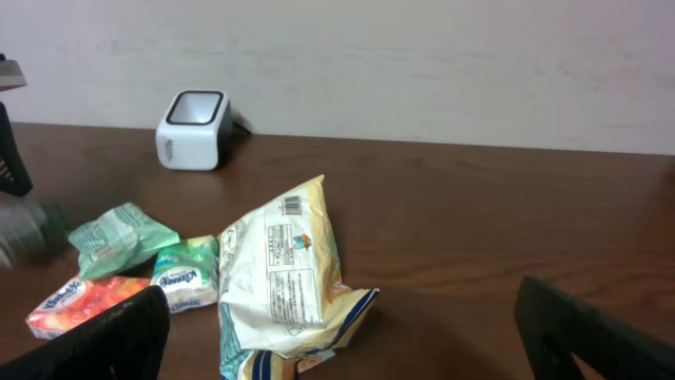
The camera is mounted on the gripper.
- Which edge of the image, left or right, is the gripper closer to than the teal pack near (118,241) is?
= right
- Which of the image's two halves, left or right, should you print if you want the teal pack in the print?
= left
